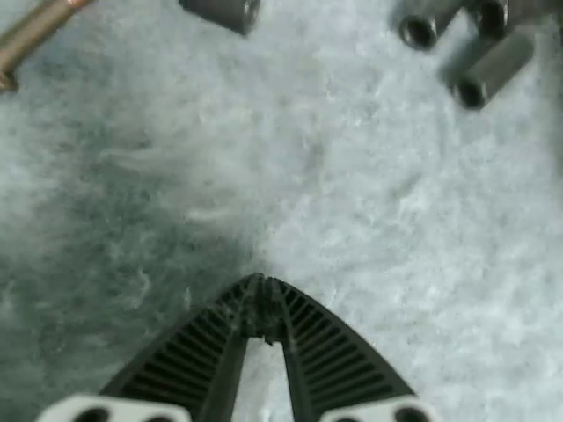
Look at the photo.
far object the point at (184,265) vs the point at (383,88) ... The point at (383,88).
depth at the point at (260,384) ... 13.5cm.
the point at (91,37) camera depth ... 15.6cm.
